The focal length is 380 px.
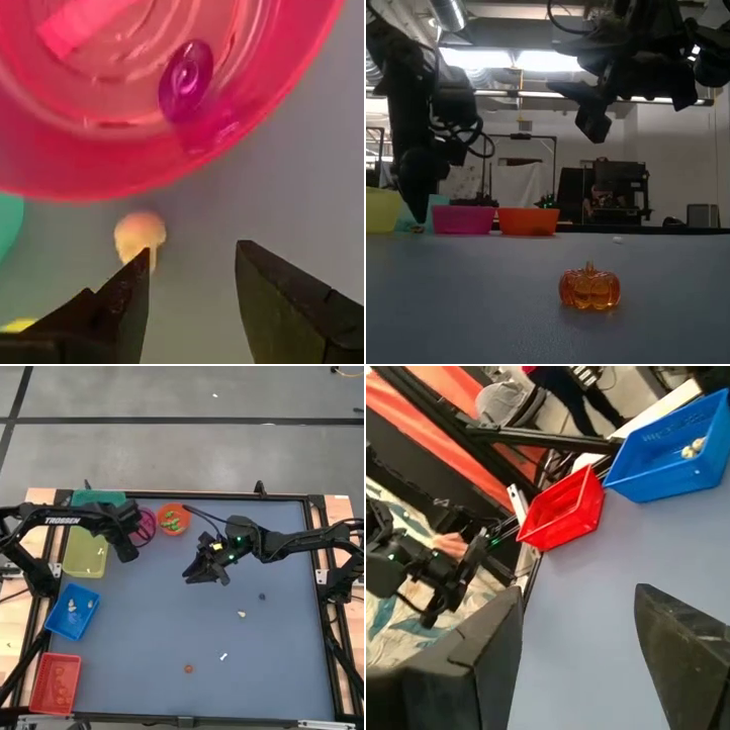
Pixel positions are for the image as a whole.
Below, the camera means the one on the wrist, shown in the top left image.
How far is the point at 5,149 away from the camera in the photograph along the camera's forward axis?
0.313 feet

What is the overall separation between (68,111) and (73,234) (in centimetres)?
4.2

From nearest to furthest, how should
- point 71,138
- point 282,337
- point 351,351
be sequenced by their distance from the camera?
1. point 351,351
2. point 282,337
3. point 71,138

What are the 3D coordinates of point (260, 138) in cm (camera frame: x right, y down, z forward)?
(2.4, -1.3, 12.1)

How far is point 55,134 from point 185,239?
0.177ft

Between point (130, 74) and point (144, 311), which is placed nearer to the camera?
point (144, 311)

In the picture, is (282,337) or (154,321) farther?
(154,321)

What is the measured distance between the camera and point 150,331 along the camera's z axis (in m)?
0.13

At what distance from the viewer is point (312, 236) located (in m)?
0.12

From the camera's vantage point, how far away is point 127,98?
120mm

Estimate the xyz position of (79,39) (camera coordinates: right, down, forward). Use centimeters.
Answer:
(-3.3, -4.5, 11.9)

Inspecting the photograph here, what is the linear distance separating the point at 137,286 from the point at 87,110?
68 mm

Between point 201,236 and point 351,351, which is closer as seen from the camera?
point 351,351

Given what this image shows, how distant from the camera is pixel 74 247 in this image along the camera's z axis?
0.13 m

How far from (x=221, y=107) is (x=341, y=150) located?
40 millimetres

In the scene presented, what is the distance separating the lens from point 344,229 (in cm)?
12.2

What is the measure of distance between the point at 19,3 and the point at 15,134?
0.04m

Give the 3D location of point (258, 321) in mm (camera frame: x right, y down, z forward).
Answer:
(18, 33, 89)

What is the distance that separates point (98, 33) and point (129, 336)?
0.09 m

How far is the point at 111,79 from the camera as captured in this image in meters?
0.12

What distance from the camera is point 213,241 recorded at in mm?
125

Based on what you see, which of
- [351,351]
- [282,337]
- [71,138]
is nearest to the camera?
[351,351]

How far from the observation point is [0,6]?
11.7 cm
